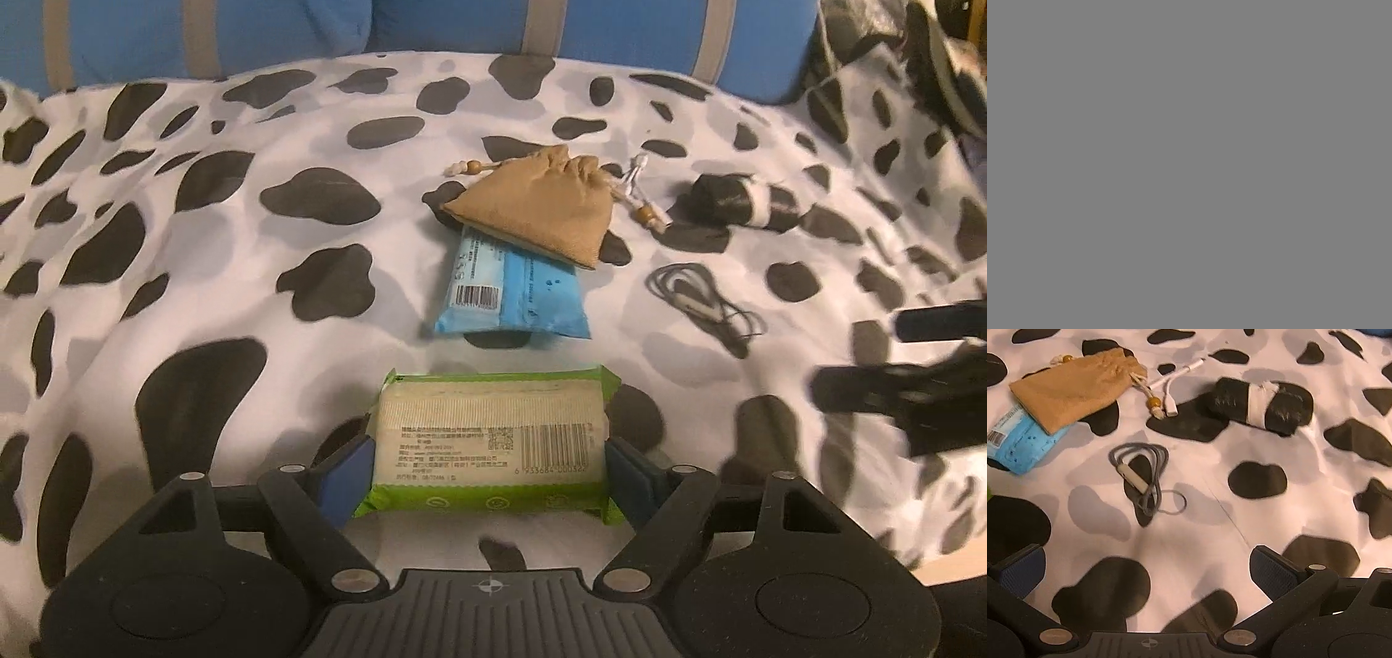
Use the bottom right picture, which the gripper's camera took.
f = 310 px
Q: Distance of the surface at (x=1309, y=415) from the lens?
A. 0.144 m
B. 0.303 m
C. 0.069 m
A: B
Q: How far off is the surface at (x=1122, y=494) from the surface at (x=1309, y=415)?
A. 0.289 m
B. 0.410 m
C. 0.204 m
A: C
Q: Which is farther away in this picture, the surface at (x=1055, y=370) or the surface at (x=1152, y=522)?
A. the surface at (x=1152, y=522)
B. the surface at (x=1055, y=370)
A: B
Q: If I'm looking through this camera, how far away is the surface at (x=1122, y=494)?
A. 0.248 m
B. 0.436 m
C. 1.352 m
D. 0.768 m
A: A
